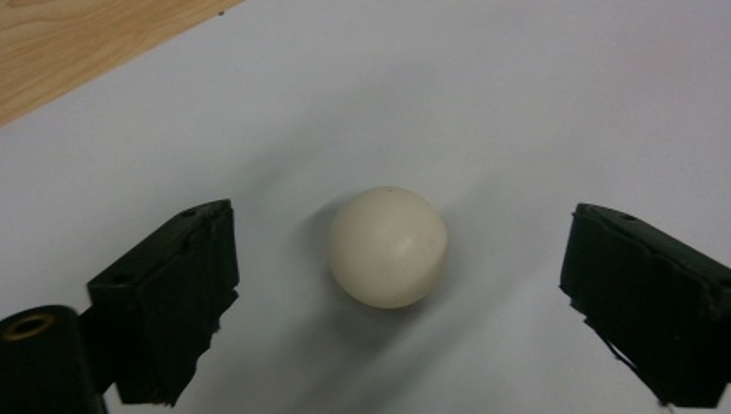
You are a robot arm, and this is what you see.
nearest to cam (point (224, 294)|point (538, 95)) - point (224, 294)
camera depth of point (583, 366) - 5.3 inches
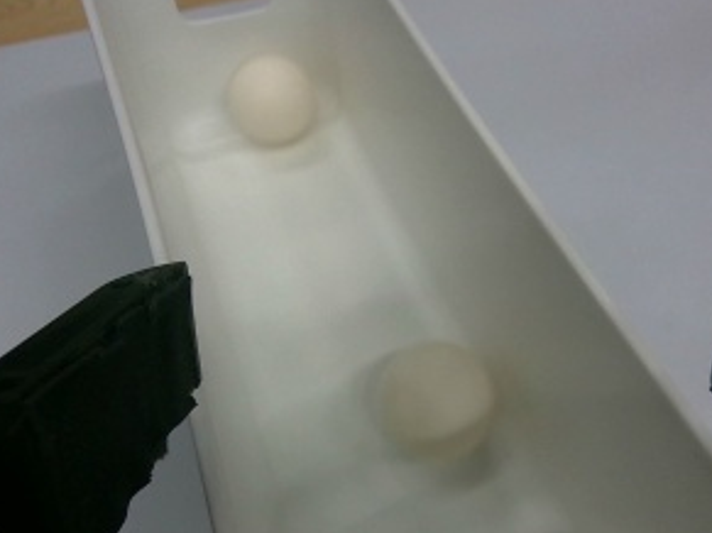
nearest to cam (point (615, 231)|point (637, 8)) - point (615, 231)
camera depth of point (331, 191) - 10.1 inches
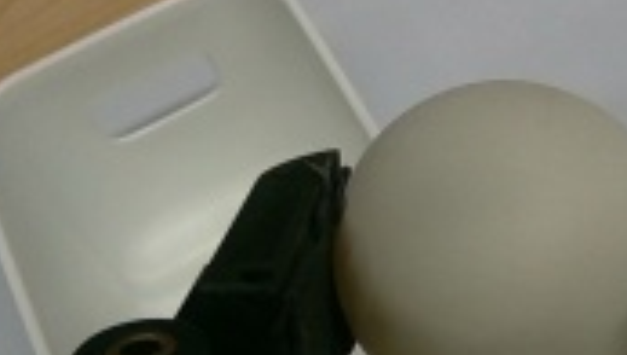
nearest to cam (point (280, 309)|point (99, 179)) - point (280, 309)
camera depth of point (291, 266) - 3.2 inches
